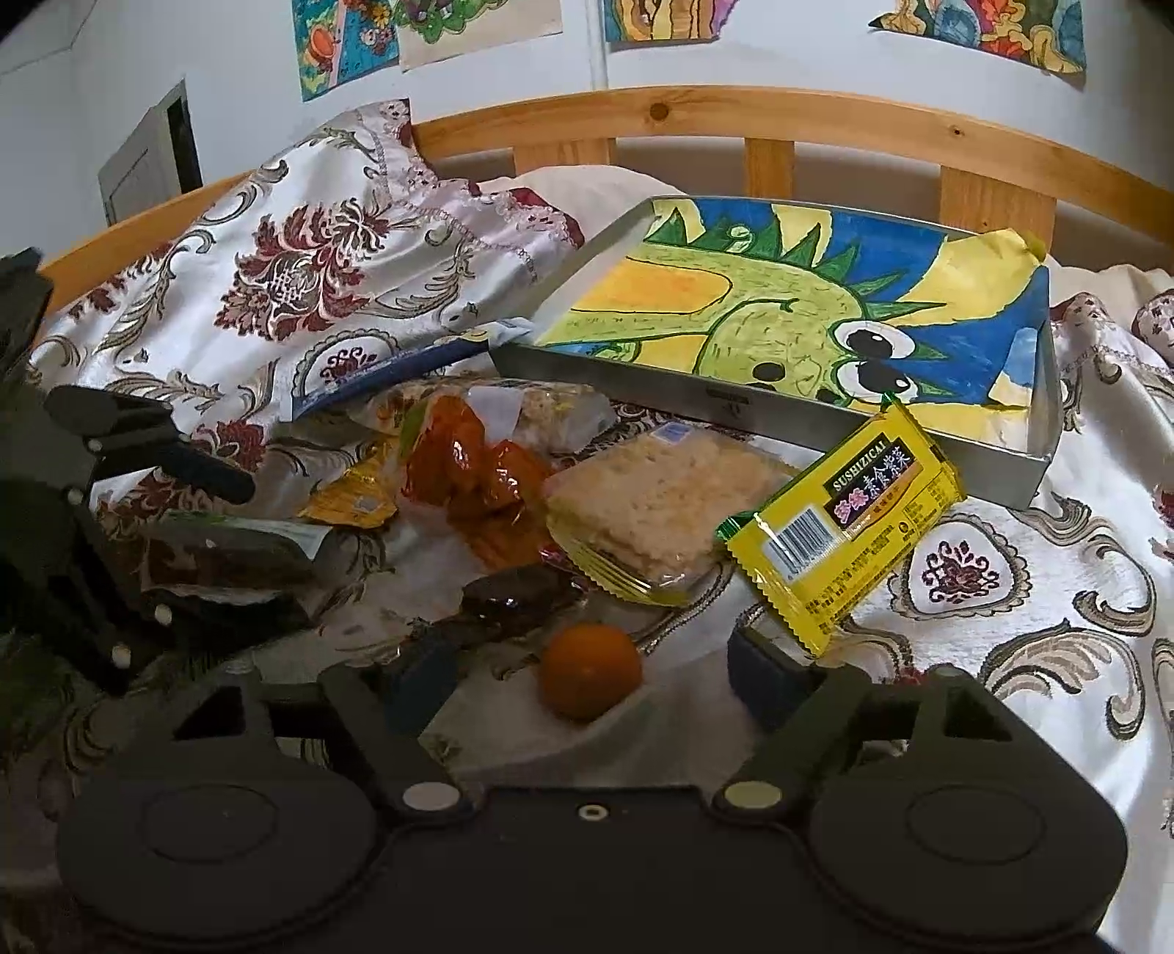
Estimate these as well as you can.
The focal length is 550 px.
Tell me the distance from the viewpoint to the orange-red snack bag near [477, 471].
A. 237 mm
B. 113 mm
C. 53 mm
A

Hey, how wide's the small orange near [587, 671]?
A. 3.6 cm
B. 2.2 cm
A

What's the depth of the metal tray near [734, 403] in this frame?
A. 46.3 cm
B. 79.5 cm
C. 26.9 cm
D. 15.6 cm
C

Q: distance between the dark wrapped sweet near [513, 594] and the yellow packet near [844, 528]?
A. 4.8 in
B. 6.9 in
A

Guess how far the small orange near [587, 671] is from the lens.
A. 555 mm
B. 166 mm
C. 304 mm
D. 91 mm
B

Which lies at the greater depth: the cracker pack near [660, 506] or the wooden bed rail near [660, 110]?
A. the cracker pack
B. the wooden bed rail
B

